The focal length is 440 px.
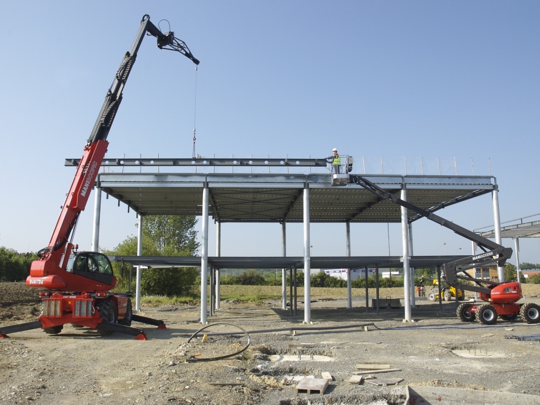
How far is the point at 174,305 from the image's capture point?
3211cm

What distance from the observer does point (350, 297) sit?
31.1 metres

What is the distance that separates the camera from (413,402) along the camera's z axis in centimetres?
752

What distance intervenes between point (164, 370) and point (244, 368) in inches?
66.6

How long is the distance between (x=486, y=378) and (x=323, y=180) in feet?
40.9

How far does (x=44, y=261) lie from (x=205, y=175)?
27.4 ft

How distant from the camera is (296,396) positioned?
7655mm

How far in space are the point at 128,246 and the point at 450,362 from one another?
38360 mm

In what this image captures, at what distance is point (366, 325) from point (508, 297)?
6.49 metres

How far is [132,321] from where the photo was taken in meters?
19.5

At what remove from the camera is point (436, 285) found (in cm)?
4815

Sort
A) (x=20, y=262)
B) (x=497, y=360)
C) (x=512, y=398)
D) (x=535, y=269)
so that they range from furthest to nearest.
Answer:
(x=20, y=262), (x=535, y=269), (x=497, y=360), (x=512, y=398)

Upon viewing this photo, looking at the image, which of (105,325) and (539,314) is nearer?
(105,325)

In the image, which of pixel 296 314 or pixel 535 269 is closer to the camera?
pixel 296 314

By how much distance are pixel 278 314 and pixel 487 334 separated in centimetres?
1242

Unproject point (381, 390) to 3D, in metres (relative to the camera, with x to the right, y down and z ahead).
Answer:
(1.99, 3.36, 8.02)

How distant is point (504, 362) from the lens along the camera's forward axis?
10874mm

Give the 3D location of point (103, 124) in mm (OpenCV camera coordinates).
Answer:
(-5943, -2785, 15752)

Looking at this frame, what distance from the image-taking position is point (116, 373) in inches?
365

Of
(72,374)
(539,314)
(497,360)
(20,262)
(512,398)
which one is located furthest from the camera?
(20,262)

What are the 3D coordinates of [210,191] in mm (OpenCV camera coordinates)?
(-2919, -519, 21742)

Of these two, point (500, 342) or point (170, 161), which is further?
point (170, 161)

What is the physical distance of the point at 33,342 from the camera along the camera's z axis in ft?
43.5
